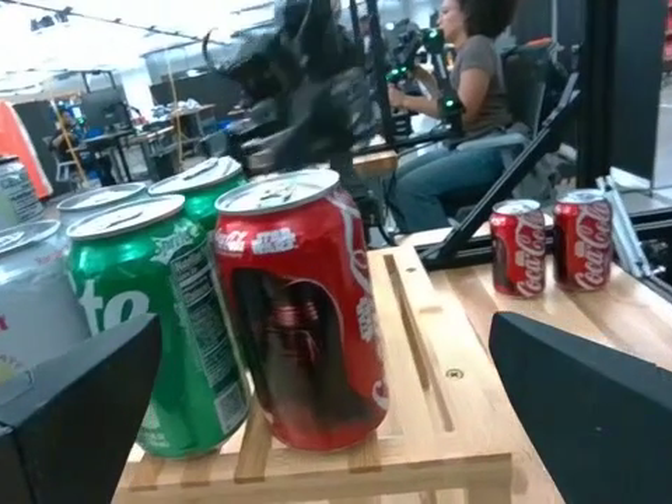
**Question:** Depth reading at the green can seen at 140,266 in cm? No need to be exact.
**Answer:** Approx. 18 centimetres.

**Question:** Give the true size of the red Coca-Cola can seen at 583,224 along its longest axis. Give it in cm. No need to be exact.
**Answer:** Approx. 13 centimetres.

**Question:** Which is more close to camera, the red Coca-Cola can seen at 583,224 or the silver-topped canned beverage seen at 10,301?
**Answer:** The silver-topped canned beverage.

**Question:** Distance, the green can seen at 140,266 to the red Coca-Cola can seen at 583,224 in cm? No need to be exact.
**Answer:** Approx. 57 centimetres.

